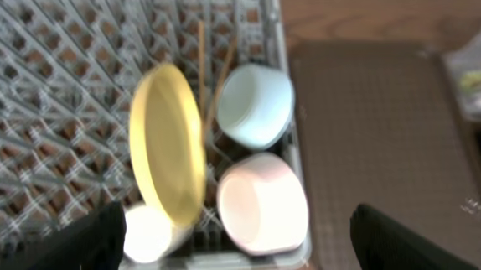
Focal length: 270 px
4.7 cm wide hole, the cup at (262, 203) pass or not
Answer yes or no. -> No.
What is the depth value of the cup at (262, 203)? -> 28.7 cm.
